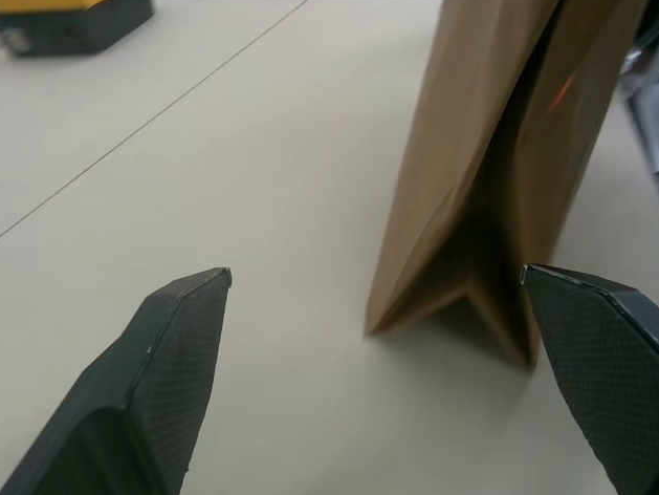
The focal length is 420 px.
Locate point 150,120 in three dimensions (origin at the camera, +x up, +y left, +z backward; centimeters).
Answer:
(9.7, 13.7, -31.5)

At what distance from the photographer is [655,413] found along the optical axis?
61 millimetres

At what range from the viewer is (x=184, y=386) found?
0.071m

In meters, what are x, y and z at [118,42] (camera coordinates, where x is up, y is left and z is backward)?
(0.225, 0.231, -0.450)

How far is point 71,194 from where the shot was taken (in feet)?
0.838

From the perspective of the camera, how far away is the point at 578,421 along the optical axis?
79 mm

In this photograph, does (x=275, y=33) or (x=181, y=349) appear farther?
(x=275, y=33)

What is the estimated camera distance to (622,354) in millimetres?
68

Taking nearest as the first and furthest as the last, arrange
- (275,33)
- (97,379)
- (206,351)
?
1. (97,379)
2. (206,351)
3. (275,33)

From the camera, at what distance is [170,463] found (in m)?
0.065

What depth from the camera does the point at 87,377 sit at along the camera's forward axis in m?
0.061

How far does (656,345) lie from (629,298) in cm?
1.2

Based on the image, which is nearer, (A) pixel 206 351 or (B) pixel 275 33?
(A) pixel 206 351

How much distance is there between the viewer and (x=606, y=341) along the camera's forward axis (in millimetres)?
72

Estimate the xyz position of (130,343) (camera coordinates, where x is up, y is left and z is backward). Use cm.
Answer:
(-1.5, 3.1, -6.4)

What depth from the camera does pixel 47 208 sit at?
246mm

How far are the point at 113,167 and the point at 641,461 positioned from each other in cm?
29.6

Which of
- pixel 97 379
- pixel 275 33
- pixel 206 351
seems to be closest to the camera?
pixel 97 379

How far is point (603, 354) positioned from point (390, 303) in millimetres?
78

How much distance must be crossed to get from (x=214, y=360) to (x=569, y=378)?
0.240 feet

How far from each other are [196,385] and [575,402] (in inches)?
2.88
